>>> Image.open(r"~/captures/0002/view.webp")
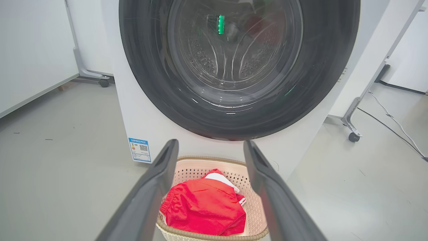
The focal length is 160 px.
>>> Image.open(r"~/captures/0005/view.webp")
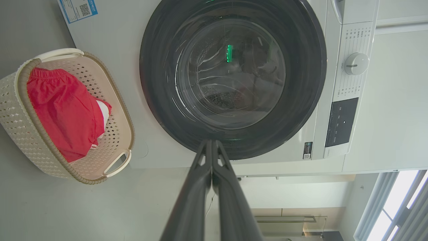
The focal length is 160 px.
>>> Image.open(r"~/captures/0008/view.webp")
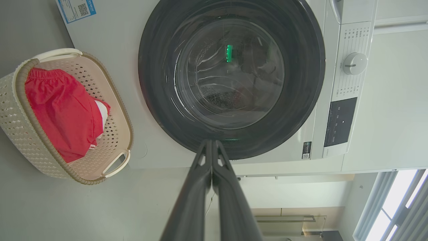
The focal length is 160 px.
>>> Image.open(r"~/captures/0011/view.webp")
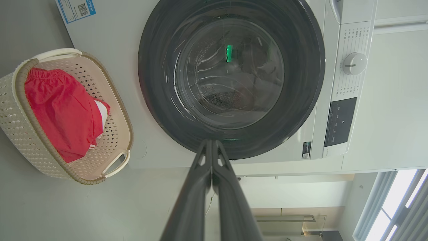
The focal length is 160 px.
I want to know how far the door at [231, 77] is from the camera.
48.6 cm
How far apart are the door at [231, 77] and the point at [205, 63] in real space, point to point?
8.5 cm
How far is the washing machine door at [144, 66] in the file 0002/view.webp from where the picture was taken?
37.8 cm
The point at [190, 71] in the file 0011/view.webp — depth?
47.7 cm
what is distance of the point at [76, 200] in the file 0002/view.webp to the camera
47.2 cm
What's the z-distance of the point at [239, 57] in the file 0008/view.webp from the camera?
45.8 cm
